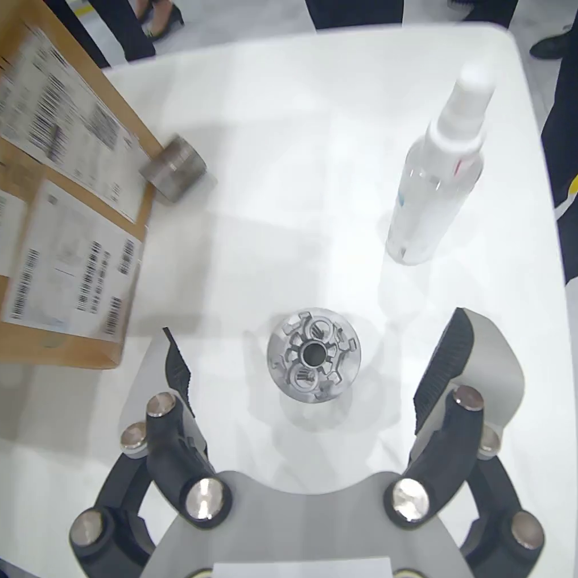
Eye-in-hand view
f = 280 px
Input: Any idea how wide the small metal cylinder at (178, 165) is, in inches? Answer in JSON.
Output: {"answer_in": 1.9}
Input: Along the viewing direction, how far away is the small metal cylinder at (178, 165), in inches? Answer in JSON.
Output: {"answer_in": 9.5}
